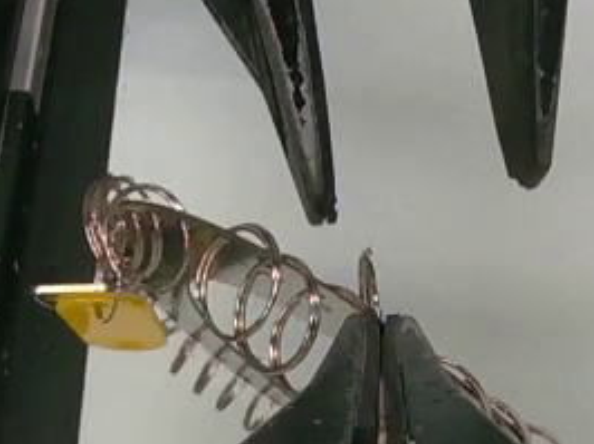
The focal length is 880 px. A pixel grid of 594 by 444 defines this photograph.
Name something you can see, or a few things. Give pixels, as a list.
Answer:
- yellow plastic tag (123, 322)

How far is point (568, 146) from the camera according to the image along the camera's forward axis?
448 millimetres

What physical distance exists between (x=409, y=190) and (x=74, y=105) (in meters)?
0.174

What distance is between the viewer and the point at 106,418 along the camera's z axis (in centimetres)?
36.7

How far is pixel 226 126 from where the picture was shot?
442 millimetres

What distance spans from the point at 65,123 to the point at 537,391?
263 millimetres

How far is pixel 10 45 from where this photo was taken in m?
0.450

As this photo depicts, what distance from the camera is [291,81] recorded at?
146 millimetres

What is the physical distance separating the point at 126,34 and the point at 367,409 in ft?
1.303

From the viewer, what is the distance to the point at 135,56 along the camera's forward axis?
1.512 feet

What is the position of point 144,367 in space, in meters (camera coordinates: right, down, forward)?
(-0.064, 0.062, 0.379)

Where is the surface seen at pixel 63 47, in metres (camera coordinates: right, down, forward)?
(-0.121, -0.091, 0.473)

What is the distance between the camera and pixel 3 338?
388 mm

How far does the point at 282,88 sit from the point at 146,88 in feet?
1.037

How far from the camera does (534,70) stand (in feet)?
0.483
